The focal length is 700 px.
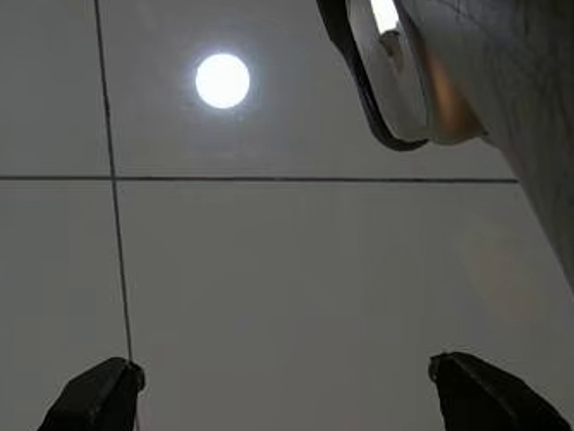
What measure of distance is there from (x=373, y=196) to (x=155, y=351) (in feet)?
0.88

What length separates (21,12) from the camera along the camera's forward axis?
60.6 centimetres

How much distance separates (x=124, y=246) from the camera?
672mm

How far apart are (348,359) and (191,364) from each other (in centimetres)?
15.9

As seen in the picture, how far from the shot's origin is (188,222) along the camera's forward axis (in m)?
0.66

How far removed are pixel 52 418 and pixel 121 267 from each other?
612 millimetres

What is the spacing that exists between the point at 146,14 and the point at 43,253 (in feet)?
0.81

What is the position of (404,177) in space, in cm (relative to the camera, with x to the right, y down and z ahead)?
(10.4, -3.3, 64.3)

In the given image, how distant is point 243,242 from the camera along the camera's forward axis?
667 mm

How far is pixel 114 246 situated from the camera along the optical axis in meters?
0.67

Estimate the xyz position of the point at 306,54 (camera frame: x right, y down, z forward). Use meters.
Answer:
(0.015, -0.135, 0.611)

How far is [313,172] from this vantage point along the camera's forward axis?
644 mm

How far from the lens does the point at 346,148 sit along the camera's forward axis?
63.5cm

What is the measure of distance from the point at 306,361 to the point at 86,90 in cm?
33.4

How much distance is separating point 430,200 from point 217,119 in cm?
20.5

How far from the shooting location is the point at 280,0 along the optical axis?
598mm

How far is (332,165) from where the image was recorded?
64.1cm

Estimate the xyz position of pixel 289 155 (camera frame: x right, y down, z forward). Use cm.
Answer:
(0.1, -5.3, 64.0)
